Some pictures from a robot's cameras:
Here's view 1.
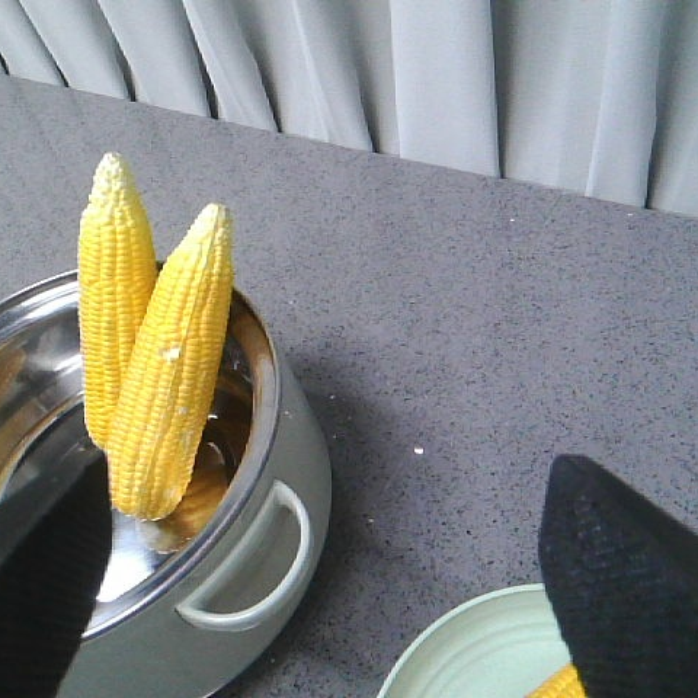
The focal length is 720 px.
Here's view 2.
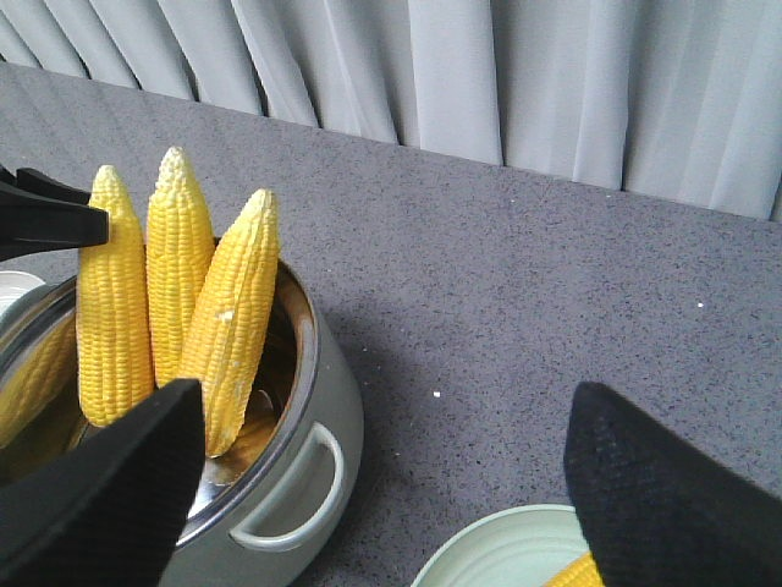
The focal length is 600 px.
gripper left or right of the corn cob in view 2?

right

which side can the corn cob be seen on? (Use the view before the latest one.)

left

